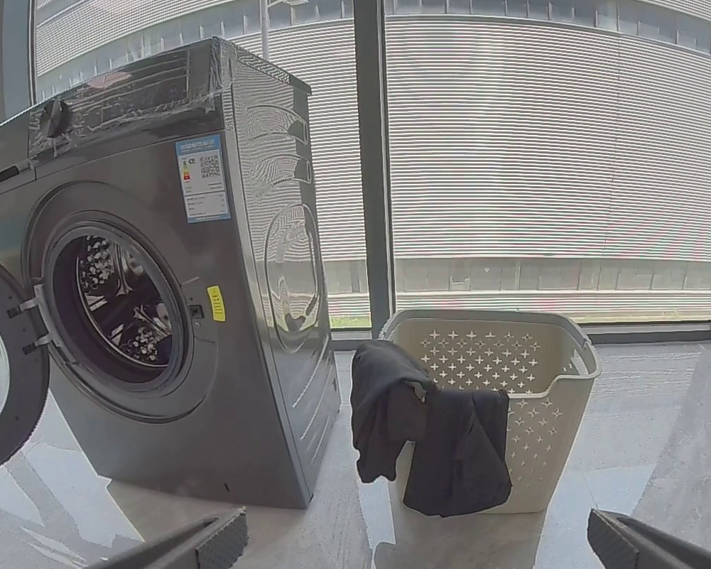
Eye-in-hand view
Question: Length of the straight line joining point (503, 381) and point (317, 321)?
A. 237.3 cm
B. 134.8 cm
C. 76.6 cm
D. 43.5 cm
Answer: D. 43.5 cm

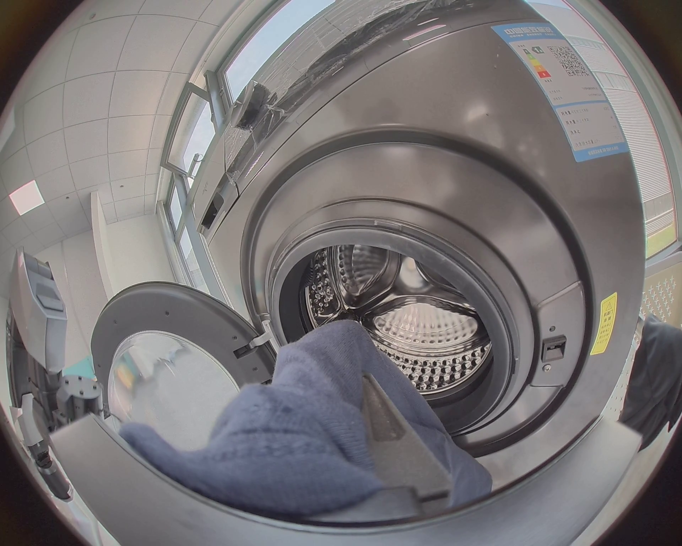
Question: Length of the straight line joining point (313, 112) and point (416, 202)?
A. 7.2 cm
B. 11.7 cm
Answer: B. 11.7 cm

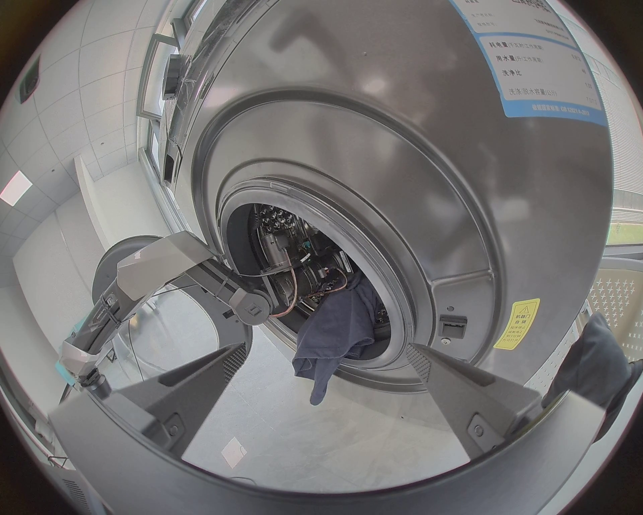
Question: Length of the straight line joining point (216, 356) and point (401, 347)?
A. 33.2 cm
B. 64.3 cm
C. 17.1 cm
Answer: C. 17.1 cm

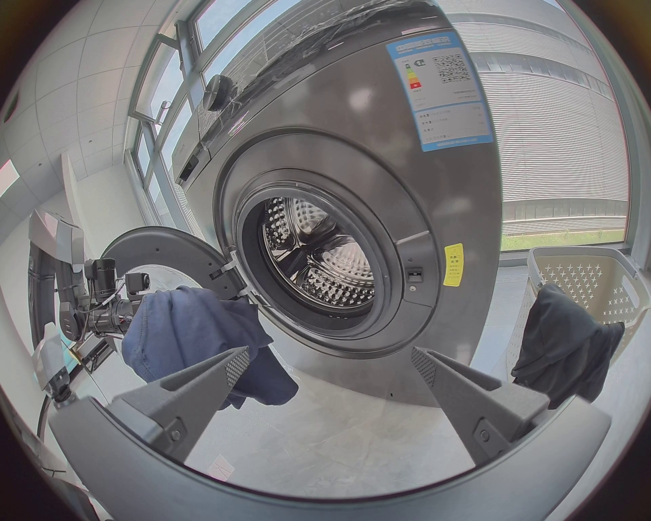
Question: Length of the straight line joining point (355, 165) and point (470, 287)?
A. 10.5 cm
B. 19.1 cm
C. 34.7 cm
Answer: B. 19.1 cm

